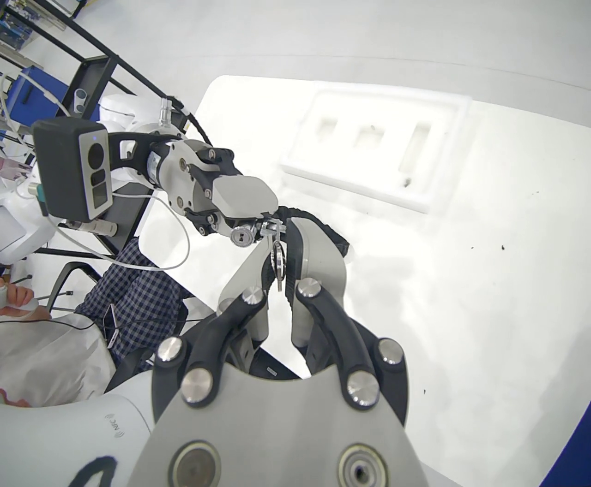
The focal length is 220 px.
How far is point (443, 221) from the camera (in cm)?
37.1
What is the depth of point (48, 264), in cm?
173.4
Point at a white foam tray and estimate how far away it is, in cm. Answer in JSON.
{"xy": [374, 141], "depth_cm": 41.4}
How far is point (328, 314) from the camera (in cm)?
7.5
